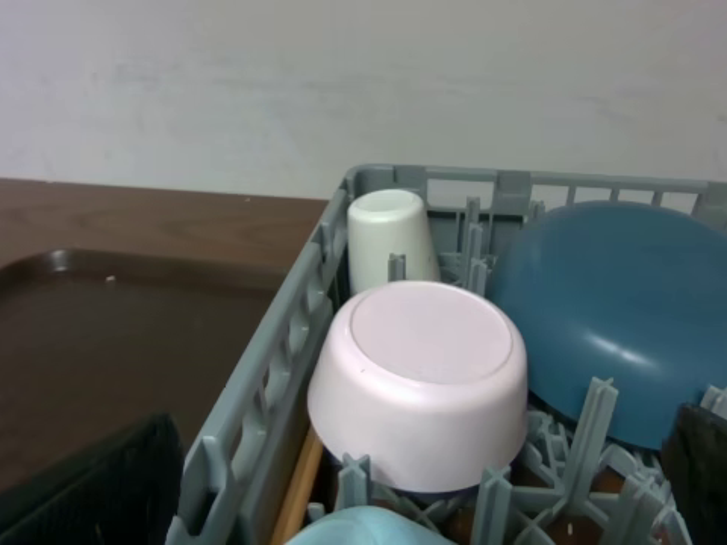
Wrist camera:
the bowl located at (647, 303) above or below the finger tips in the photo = Above.
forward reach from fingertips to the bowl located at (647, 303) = 16.4 centimeters.
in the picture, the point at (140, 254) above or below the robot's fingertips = Above.
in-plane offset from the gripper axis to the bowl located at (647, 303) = Right 12.5 centimeters, down 5.6 centimeters.
